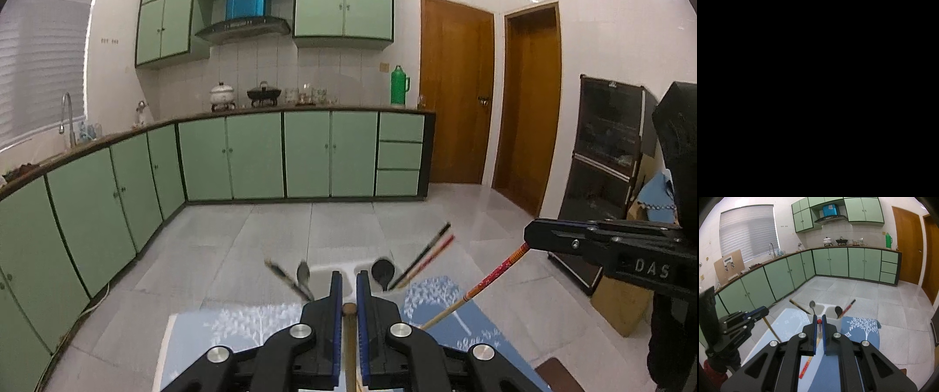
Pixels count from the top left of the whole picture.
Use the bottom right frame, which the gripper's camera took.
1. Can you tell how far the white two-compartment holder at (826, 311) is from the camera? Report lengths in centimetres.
36.8
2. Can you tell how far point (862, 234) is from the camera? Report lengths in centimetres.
173.6
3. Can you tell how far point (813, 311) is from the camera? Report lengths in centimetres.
39.6
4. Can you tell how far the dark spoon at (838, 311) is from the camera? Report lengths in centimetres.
36.4
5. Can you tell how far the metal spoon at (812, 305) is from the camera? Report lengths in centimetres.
40.5
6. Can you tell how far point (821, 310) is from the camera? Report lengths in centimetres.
38.8
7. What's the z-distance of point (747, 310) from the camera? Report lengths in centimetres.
109.9
